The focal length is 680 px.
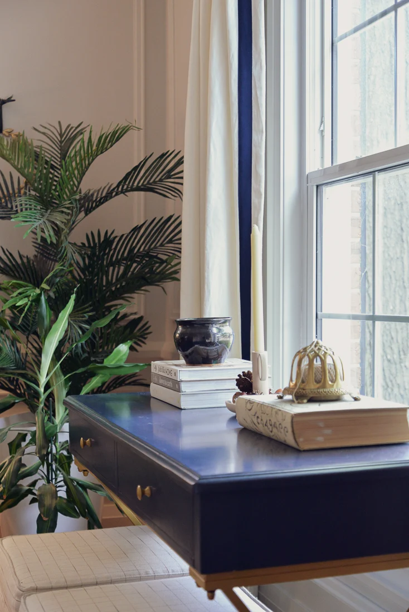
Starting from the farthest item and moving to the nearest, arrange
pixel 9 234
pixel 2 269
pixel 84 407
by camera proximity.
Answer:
pixel 9 234
pixel 2 269
pixel 84 407

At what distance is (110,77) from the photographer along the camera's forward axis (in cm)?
361

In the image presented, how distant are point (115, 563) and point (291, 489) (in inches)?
33.2

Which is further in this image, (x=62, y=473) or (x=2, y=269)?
(x=2, y=269)

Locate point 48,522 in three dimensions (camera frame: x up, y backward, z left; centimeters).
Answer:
(-72, -225, 52)

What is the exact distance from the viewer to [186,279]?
246cm

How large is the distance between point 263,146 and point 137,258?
44.8 inches

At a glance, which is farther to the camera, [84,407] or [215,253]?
[215,253]

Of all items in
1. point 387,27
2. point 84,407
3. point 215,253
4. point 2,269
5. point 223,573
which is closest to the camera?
point 223,573

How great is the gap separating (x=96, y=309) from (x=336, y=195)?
1.23 m

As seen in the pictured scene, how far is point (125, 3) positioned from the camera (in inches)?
142

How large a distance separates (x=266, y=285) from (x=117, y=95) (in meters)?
1.80

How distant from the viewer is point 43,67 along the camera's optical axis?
3543 millimetres

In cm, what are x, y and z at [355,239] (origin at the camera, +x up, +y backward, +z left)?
(20, -203, -45)

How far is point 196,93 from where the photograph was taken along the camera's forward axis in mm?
2488

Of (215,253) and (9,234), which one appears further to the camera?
(9,234)

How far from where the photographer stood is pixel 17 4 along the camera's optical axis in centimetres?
352

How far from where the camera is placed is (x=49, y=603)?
137cm

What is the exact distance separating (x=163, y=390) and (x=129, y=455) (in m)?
0.42

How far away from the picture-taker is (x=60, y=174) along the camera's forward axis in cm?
297

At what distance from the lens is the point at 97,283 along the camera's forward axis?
2908 mm

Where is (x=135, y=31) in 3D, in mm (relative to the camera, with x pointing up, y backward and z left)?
(1460, -3611, 369)

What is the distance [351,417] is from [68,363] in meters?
1.95
